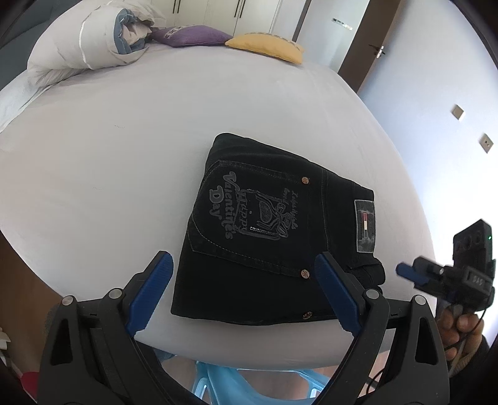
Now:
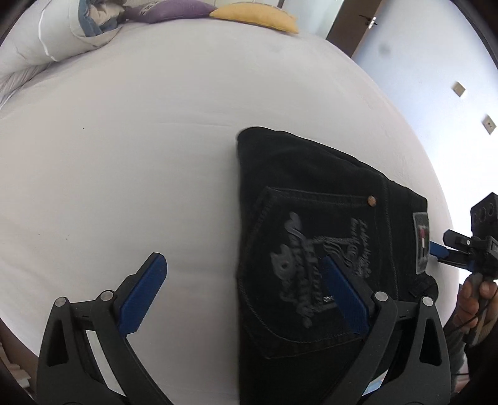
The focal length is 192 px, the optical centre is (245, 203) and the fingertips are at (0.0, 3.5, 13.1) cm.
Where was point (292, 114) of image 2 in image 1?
[267, 131]
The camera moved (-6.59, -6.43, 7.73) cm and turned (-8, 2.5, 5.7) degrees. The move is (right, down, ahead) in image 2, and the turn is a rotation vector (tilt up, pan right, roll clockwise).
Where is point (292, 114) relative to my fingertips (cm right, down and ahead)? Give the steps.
In image 1: (267, 131)
Lens distortion: too large to triangulate
Depth by eye ≈ 30.0 cm
Right of the camera ≈ 8.0 cm
Down from the camera ≈ -15.4 cm
From the fingertips = (right, down, depth) − fingertips = (8.0, -15.4, 30.0) − (0.0, 3.5, 13.1) = (8.0, -18.9, 16.9) cm
Between the fingers? no
